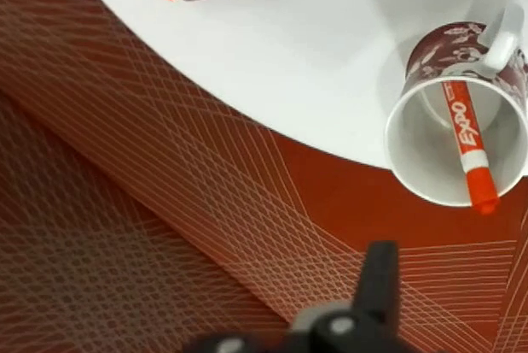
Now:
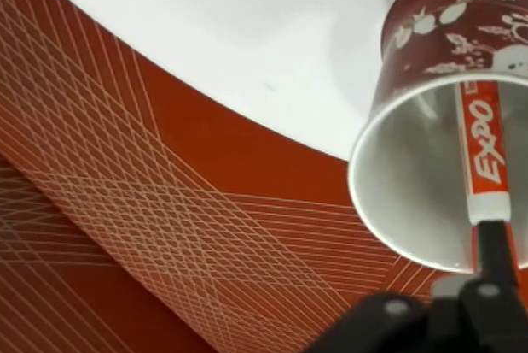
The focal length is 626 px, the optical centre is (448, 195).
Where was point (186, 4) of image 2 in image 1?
[297, 95]
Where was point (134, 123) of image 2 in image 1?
[289, 210]
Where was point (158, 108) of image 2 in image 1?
[304, 195]
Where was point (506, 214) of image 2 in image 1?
[482, 161]
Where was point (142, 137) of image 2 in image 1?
[296, 220]
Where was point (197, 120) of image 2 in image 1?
[332, 198]
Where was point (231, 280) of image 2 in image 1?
hidden
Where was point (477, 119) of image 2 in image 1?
[457, 112]
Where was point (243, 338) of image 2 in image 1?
out of view
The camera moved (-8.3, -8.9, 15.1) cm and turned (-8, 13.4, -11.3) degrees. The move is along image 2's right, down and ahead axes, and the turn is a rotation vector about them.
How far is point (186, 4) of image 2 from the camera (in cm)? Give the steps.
Same point in image 1: (297, 95)
Lens distortion: small
Without the rotation = (297, 95) rotated by (8, -13.4, 11.3) degrees = (157, -58)
Disparity in y = -58 − 4 = -62 px
Pixels from centre = -58 − 195 = -253 px
Depth = (focal length × move down − pixels from centre × move ahead) ÷ disparity = (626 × (-8.9) − (-253) × 15.1) ÷ (-62) = (-5571.4 − (-3820.3)) ÷ (-62) = -1751.1 ÷ (-62) = 28.2 cm
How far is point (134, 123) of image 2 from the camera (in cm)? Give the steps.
Same point in image 1: (289, 210)
Lens distortion: small
Without the rotation = (289, 210) rotated by (8, -13.4, 11.3) degrees = (127, 69)
Disparity in y = 69 − 123 = -54 px
Pixels from centre = 69 − 195 = -126 px
Depth = (focal length × move down − pixels from centre × move ahead) ÷ disparity = (626 × (-8.9) − (-126) × 15.1) ÷ (-54) = (-5571.4 − (-1902.6)) ÷ (-54) = -3668.8 ÷ (-54) = 67.9 cm
